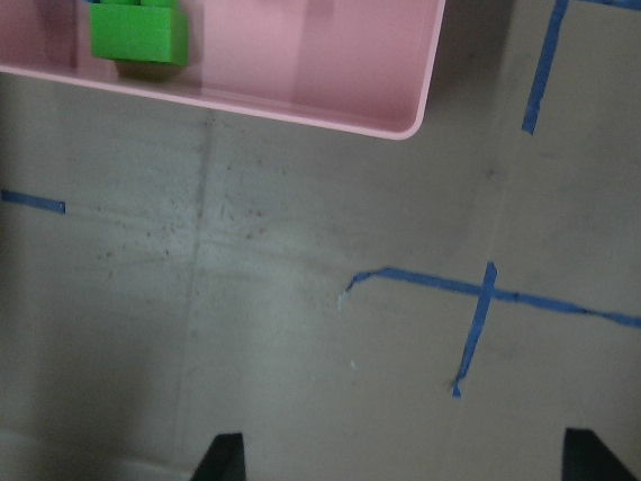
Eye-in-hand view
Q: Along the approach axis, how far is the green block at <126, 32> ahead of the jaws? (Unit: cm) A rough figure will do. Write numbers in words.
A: Twenty-four centimetres
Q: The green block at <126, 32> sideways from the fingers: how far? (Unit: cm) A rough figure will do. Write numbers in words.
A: Left by nineteen centimetres
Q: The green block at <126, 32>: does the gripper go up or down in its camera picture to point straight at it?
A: Up
